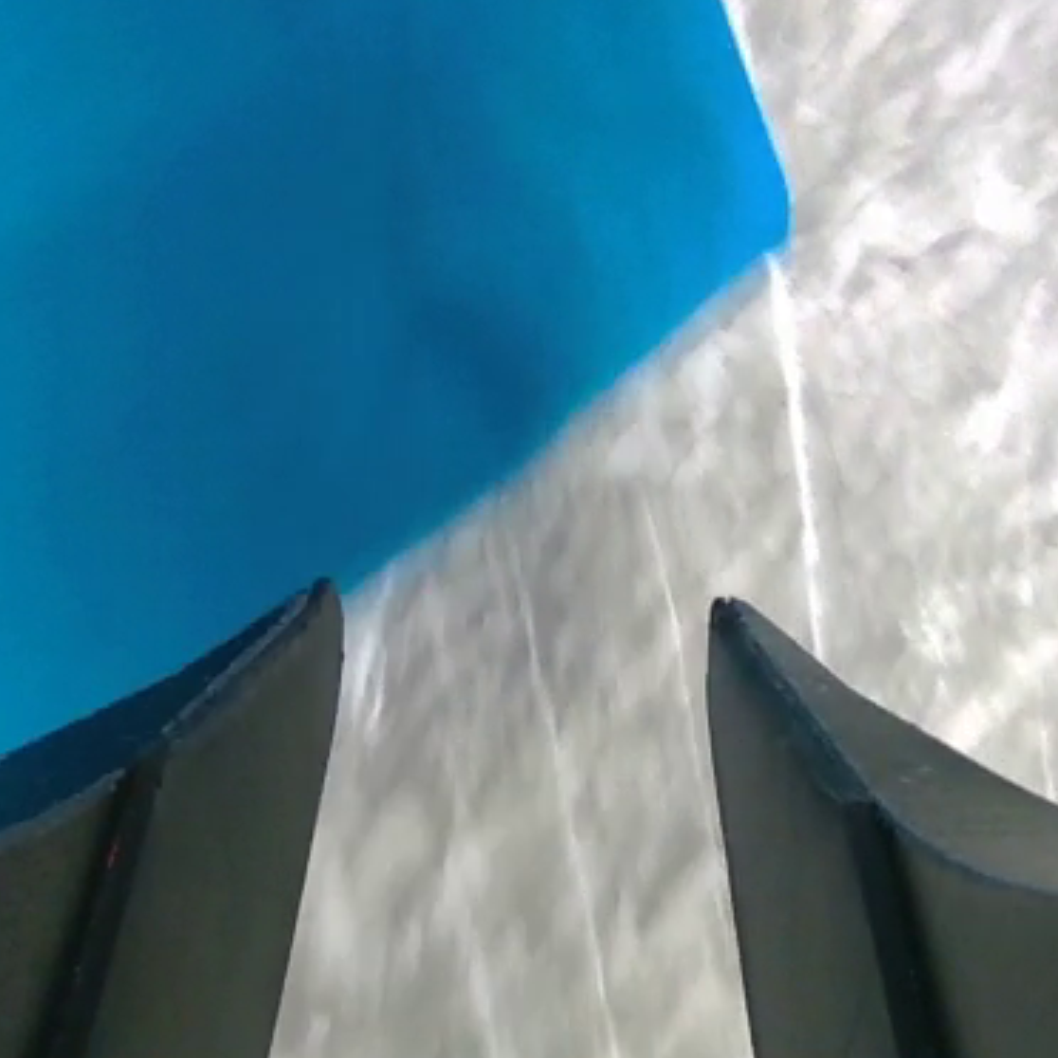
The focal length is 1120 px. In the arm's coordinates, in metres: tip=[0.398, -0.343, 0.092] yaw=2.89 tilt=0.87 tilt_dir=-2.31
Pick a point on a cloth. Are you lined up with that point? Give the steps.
Cloth: at (174, 189)
Going straight down, the gripper lands at: (362, 538)
Gap right in the image: about -0.032 m
Gap up in the image: about 0.061 m
Image right, in the arm's axes = (cos(yaw), sin(yaw)) = (cos(2.89), sin(2.89)) = (-0.969, 0.249)
Image up, in the arm's axes = (-sin(yaw), cos(yaw)) = (-0.249, -0.969)
Move = gap right * image right + gap up * image up = -0.032 * (-0.969, 0.249) + 0.061 * (-0.249, -0.969) = (0.016, -0.067) m
New position = tip + move = (0.398, -0.343) + (0.016, -0.067) = (0.414, -0.410) m
Distance to move = sqrt(0.016^2 + (-0.067)^2) = 0.069 m
Lined up (within 0.02 m)? 0.069 >= 0.02, so no
